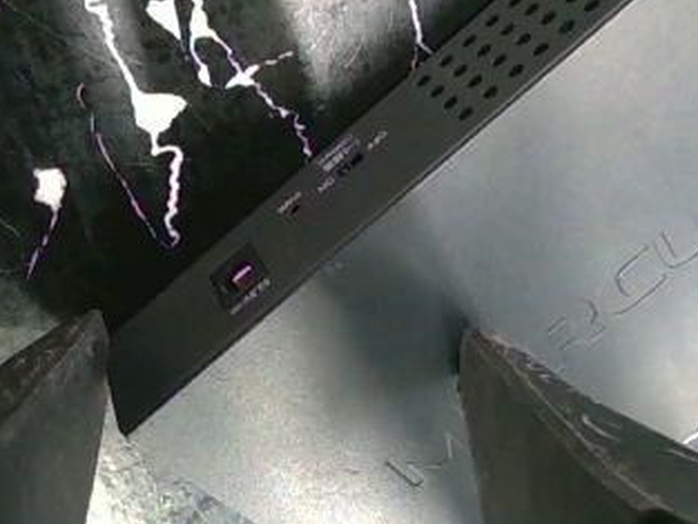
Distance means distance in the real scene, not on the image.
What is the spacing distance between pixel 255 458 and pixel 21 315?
0.05 meters

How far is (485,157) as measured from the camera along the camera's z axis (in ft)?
0.43

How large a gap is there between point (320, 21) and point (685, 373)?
100mm

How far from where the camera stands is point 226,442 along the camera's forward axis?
142mm

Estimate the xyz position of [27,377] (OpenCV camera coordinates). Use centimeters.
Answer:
(-4.1, 1.5, 10.9)

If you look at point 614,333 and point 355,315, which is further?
point 614,333

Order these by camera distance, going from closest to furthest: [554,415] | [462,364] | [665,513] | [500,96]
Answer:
1. [665,513]
2. [554,415]
3. [500,96]
4. [462,364]

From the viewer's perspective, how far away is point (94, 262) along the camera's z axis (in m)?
0.15

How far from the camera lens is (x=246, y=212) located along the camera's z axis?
0.15m

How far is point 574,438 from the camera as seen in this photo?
96mm

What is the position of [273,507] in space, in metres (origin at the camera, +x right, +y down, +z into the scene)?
(-0.013, 0.043, 0.154)

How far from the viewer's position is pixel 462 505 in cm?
17.2

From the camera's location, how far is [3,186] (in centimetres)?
13.3

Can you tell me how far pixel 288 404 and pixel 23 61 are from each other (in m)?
0.07

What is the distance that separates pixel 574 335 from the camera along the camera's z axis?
159 millimetres

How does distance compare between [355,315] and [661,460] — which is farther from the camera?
[355,315]

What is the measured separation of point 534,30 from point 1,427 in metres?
0.10

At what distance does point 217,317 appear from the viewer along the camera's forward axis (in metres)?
0.14

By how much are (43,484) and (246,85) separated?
6.9 cm

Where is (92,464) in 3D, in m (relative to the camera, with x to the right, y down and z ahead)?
(-0.039, 0.031, 0.130)

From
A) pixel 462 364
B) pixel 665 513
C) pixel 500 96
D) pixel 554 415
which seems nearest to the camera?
pixel 665 513

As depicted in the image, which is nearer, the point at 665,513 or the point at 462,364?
the point at 665,513

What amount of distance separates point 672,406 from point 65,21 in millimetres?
136
